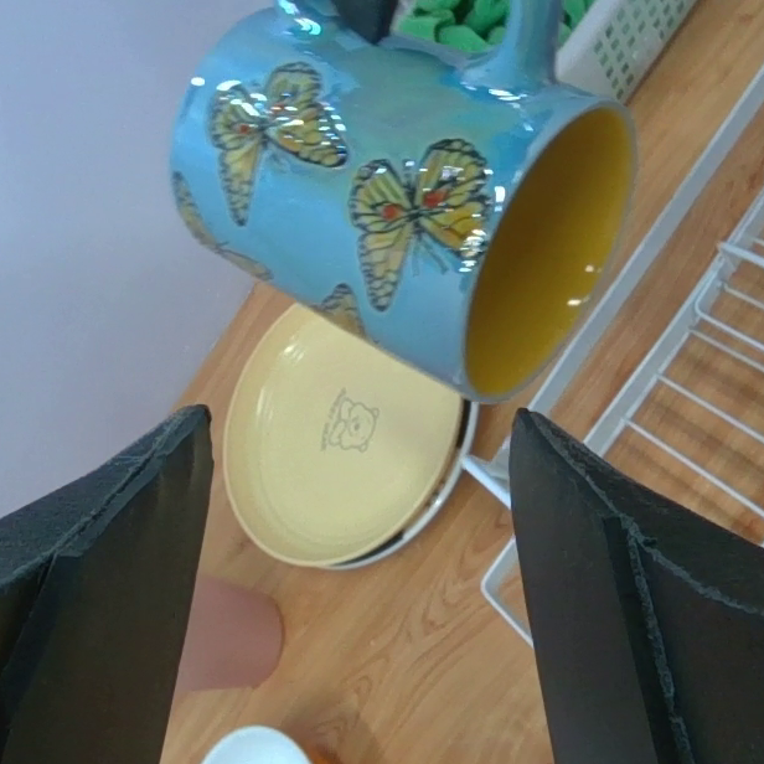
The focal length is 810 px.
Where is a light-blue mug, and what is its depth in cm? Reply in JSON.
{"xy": [406, 177], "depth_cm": 18.9}
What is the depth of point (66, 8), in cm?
52.2
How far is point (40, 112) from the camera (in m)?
0.543
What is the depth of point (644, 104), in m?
0.505
